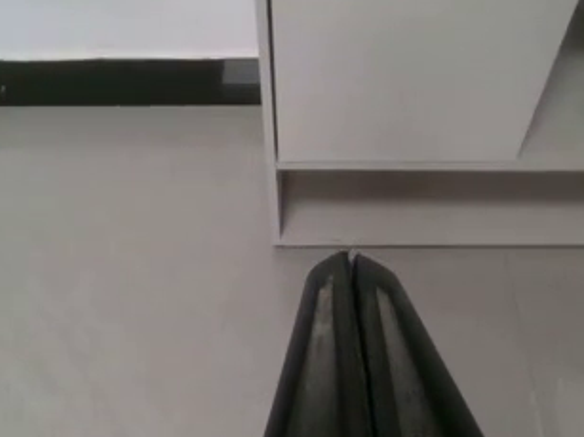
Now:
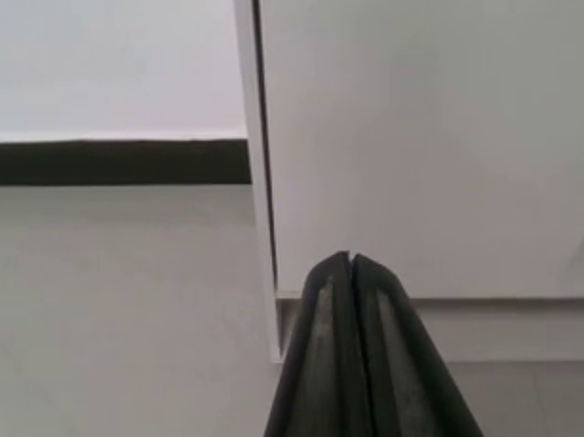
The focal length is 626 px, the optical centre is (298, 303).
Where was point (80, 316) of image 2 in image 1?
[103, 210]
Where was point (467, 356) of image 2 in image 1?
[441, 240]
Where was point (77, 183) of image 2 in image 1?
[98, 103]
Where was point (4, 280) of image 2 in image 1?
[35, 181]
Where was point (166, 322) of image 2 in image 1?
[179, 214]
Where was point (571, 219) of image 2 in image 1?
[523, 83]
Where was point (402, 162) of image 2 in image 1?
[380, 22]
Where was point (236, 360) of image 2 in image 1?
[242, 244]
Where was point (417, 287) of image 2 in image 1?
[397, 158]
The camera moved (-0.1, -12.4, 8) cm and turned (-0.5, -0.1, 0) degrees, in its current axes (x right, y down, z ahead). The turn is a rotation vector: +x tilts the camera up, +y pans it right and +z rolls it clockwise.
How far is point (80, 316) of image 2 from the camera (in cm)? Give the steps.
Same point in image 1: (103, 210)
Lens distortion: small
Corrected for the turn = (103, 210) rotated by (0.5, 0.1, 0) degrees = (104, 204)
Shift in y = 204 - 316 = -112 px
Pixels from centre = 204 - 303 = -99 px
Depth = (focal length × move down - pixels from centre × move ahead) / shift = (626 × (-12.4) - (-99) × 8) / (-112) = (-7762.4 - (-792)) / (-112) = -6970.4 / (-112) = 62.2 cm
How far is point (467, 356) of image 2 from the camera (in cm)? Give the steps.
Same point in image 1: (441, 240)
Lens distortion: small
Corrected for the turn = (441, 240) rotated by (0.5, 0.1, 0) degrees = (442, 234)
Shift in y = 234 - 356 = -122 px
Pixels from centre = 234 - 303 = -69 px
Depth = (focal length × move down - pixels from centre × move ahead) / shift = (626 × (-12.4) - (-69) × 8) / (-122) = (-7762.4 - (-552)) / (-122) = -7210.4 / (-122) = 59.1 cm
